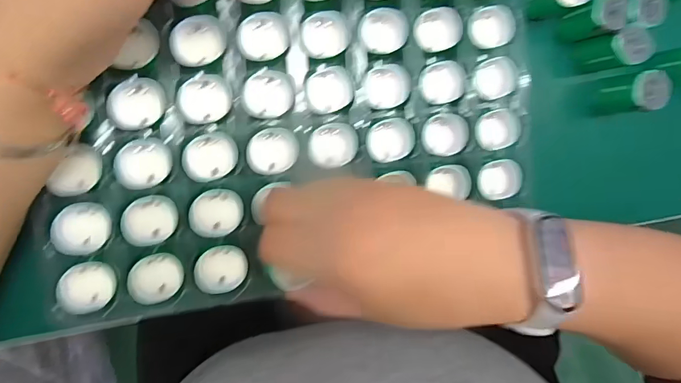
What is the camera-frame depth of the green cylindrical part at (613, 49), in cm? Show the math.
Opposite edges: (573, 66), (654, 38)
True size across the line of sight ≈ 6.8 cm
Size in the image = sqrt((654 - 573)^2 + (66 - 38)^2) = 86 px
Focal length ≈ 390 px
Depth = focal length * true size / size in the image = 390 * 6.8 / 86 = 30.8 cm
